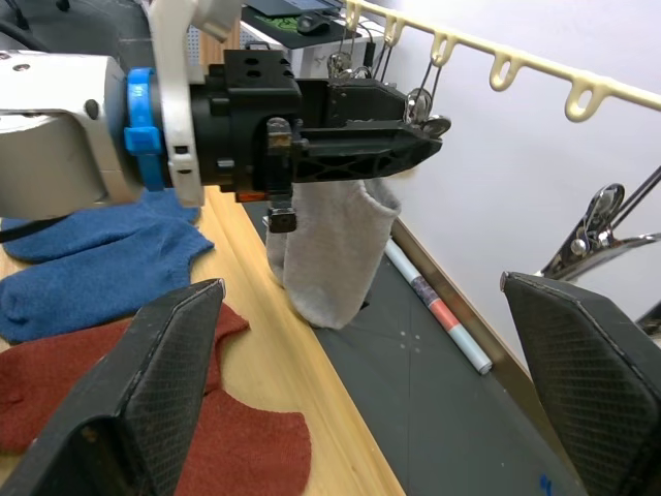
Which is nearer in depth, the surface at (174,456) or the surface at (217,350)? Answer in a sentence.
That's the surface at (174,456).

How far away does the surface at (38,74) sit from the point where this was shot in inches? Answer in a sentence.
The depth is 5.9 inches.

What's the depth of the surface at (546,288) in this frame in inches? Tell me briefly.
3.5 inches, roughly.

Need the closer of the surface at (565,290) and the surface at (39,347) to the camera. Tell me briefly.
the surface at (565,290)

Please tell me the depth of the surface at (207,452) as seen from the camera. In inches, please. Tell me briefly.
10.9 inches or so.

